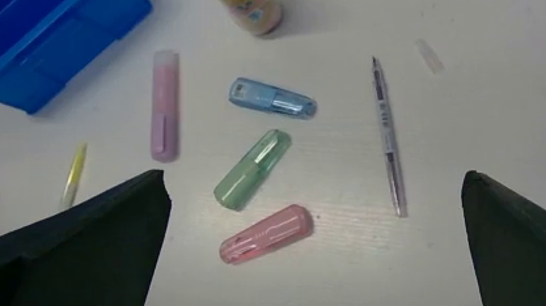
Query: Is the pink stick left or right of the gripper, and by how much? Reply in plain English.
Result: 5 cm left, approximately.
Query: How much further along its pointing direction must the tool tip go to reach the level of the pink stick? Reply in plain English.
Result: The pink stick: 13 cm.
